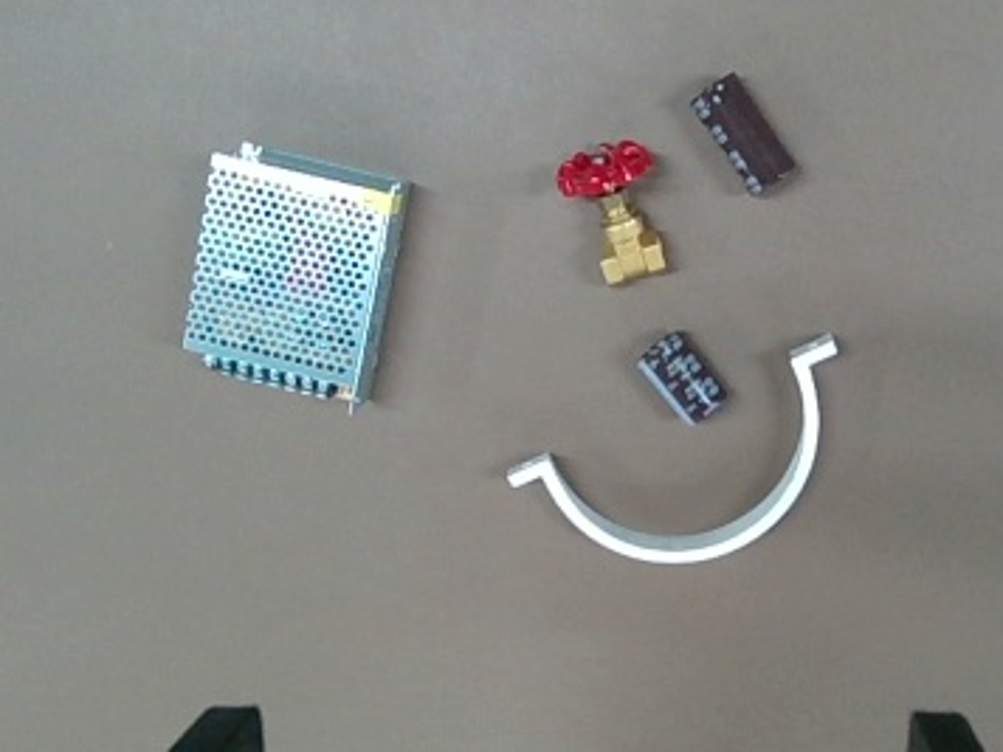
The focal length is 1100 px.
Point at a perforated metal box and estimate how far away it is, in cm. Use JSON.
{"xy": [297, 249], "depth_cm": 59.4}
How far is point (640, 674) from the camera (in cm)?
66.4
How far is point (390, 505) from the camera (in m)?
0.650
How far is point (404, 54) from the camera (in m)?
0.602
